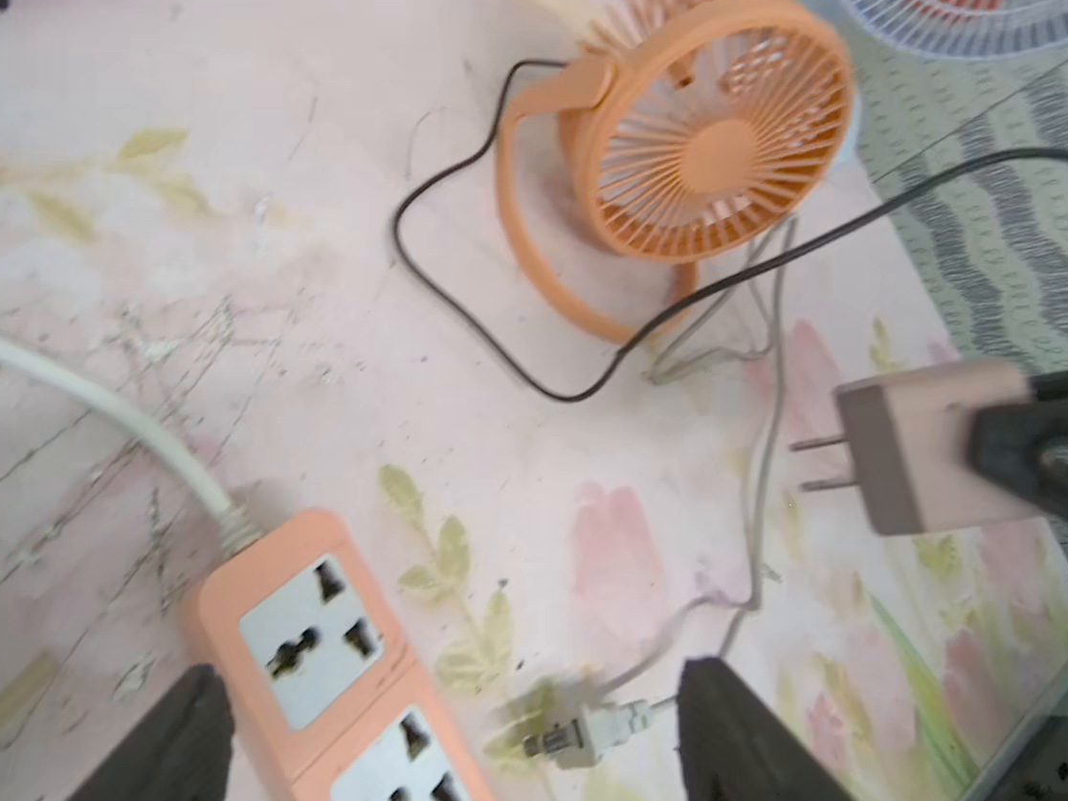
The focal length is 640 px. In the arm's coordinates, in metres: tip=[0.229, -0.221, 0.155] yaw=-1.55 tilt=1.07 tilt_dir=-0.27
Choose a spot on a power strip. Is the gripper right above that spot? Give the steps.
Power strip: pixel (348, 732)
Where the gripper would land: (272, 715)
Error right in the image: about 0.022 m
Error up in the image: about -0.004 m
Image right, in the arm's axes = (cos(yaw), sin(yaw)) = (cos(-1.55), sin(-1.55)) = (0.021, -1.000)
Image up, in the arm's axes = (-sin(yaw), cos(yaw)) = (1.000, 0.021)
Move = error right * image right + error up * image up = 0.022 * (0.021, -1.000) + (-0.004) * (1.000, 0.021) = (-0.004, -0.022) m
Goal = tip + move = (0.229, -0.221) + (-0.004, -0.022) = (0.225, -0.243) m
Distance to move = sqrt((-0.004)^2 + (-0.022)^2) = 0.022 m
Lined up (within 0.02 m)? 0.022 >= 0.02, so no
